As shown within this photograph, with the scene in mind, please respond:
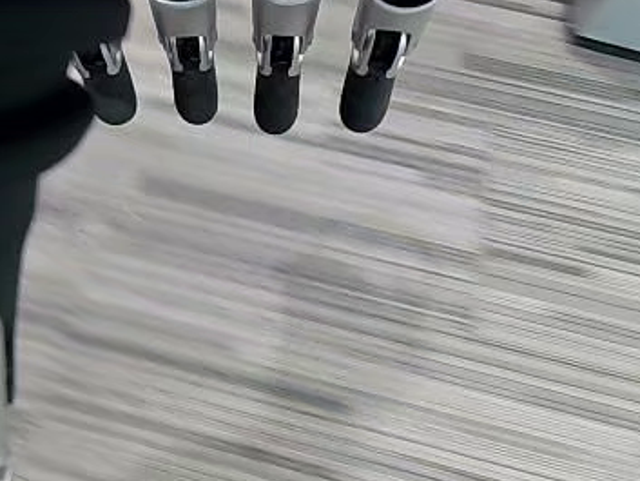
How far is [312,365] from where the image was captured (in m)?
0.63

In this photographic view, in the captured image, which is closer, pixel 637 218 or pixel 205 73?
pixel 205 73

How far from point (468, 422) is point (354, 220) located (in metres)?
0.26

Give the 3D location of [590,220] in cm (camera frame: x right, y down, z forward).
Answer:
(32.5, -2.4, 76.0)

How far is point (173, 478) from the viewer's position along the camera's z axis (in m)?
0.56

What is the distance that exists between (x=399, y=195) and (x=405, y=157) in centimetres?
5.5

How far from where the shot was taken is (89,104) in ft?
0.23

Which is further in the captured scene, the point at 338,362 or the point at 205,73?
the point at 338,362

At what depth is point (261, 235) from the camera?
26.50 inches

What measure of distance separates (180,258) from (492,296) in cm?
36.4

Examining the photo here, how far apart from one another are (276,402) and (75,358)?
221 millimetres

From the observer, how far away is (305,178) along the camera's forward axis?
71.2 cm

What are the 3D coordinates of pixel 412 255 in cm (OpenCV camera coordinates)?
(10.7, 1.7, 70.0)

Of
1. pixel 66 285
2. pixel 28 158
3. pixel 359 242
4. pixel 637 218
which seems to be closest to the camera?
pixel 28 158

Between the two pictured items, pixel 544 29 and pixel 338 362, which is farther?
pixel 544 29

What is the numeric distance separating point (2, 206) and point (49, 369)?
58.8 cm

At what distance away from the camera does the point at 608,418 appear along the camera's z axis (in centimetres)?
66.8

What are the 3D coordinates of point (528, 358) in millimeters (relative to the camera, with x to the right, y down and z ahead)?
(228, 132, 677)

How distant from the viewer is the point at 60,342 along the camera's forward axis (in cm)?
58.1

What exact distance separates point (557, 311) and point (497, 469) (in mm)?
197

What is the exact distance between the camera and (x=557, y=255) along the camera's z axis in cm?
73.4

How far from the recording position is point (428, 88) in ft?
2.61

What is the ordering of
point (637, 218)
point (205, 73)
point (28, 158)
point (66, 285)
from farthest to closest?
point (637, 218)
point (66, 285)
point (205, 73)
point (28, 158)
